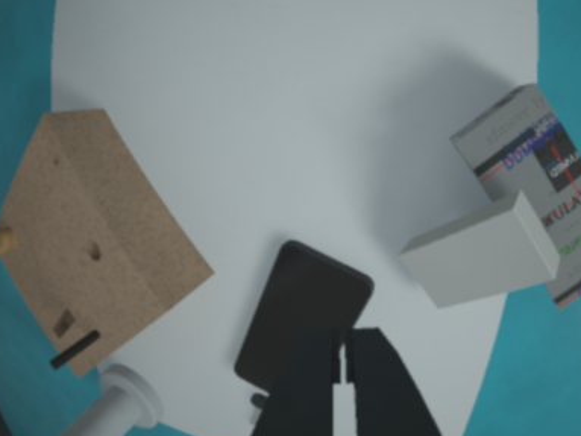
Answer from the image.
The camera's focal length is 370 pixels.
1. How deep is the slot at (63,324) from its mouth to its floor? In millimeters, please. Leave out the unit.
19
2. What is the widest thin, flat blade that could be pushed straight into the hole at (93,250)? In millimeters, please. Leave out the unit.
17
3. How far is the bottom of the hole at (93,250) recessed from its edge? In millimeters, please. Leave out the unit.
8
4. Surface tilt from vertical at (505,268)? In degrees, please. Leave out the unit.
59
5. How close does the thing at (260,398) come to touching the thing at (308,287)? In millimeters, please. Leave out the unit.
12
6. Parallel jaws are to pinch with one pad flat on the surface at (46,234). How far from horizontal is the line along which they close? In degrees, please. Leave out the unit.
90
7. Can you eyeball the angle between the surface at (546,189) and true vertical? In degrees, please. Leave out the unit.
90
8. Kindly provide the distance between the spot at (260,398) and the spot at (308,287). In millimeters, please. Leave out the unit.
144
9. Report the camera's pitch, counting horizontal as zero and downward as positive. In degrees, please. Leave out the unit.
64
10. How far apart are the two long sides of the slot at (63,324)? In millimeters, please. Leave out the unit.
14
